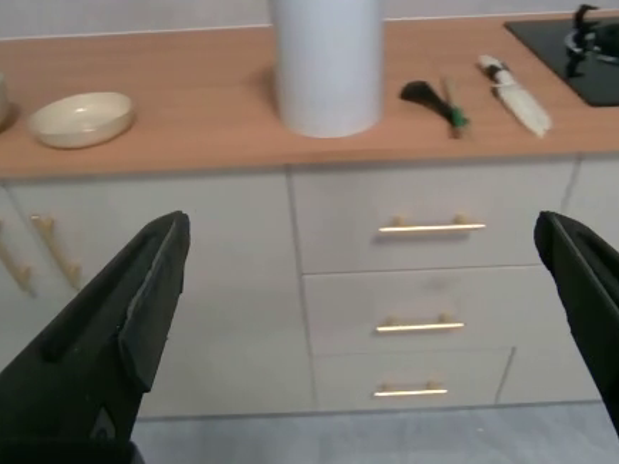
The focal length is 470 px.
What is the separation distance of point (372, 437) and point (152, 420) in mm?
533

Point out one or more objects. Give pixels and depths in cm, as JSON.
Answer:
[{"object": "drawers", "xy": [426, 279], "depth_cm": 76.3}]

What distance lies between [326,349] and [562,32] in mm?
782

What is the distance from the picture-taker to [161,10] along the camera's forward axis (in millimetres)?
1035

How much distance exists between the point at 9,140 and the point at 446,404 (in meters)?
0.993

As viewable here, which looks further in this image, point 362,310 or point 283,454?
point 283,454

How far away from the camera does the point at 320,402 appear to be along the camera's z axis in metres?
1.040

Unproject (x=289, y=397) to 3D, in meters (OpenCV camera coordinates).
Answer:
(-0.042, 0.366, 1.025)

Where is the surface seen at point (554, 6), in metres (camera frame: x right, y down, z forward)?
(0.546, -0.503, 1.006)

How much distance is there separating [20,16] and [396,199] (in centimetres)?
96.1

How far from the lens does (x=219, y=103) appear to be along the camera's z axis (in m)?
0.709

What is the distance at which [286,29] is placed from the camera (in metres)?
0.542

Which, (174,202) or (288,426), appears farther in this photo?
(288,426)

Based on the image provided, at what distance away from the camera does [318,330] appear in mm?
857

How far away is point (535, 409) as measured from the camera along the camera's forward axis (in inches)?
42.83

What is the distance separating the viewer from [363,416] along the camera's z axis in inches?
43.70

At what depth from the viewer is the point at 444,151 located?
0.591 metres

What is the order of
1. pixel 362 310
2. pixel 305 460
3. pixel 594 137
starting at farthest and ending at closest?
pixel 305 460
pixel 362 310
pixel 594 137
